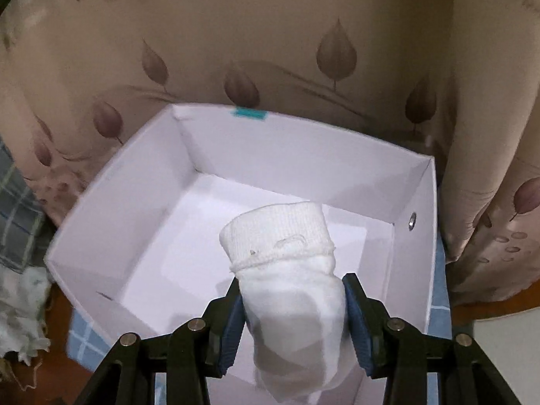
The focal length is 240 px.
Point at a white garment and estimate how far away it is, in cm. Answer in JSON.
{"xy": [278, 248], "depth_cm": 10.7}
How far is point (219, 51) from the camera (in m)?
0.274
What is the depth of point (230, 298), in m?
0.097
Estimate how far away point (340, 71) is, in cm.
27.9
